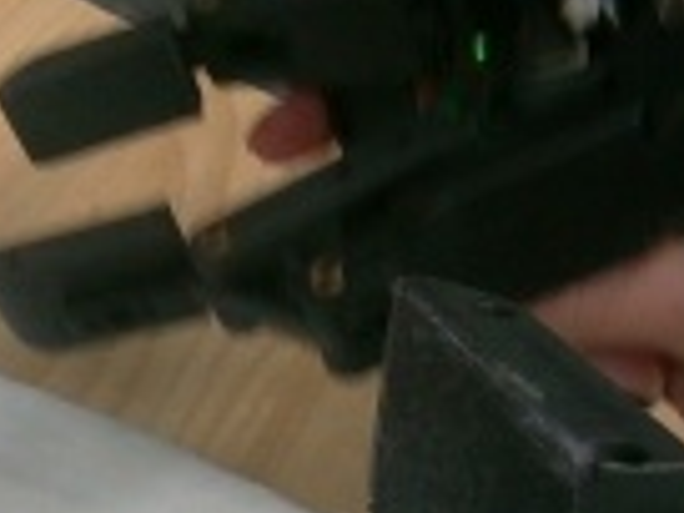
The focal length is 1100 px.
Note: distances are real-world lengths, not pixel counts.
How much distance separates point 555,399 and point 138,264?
11.0cm

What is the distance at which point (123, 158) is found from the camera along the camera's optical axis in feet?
1.121

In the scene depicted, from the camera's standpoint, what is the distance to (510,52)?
187 mm

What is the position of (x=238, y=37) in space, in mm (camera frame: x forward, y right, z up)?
(227, -21, 44)

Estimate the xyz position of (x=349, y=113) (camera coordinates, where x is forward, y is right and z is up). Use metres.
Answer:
(0.236, 0.000, 0.029)

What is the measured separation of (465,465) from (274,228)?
9.1cm

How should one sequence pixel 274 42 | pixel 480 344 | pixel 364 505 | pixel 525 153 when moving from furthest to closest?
pixel 364 505, pixel 274 42, pixel 525 153, pixel 480 344

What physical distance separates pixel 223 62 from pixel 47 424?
102 mm

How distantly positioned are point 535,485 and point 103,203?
10.22 inches

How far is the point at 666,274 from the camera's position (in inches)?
7.62

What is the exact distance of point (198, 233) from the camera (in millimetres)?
180

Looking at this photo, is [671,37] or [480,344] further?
[671,37]

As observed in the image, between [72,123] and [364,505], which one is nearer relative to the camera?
[72,123]

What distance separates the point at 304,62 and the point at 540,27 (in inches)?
2.30

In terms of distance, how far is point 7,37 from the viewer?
1.174 ft

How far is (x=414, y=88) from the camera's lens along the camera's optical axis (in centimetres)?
22.6

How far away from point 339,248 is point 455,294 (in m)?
0.072

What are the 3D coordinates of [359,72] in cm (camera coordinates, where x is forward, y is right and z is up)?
(22.6, 0.2, 3.6)

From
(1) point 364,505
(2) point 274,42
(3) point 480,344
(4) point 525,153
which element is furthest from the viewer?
(1) point 364,505

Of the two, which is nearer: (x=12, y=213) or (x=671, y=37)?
(x=671, y=37)

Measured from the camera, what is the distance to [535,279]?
0.182m

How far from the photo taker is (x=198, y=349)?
0.303m

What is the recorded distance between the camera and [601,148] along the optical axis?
0.171 m
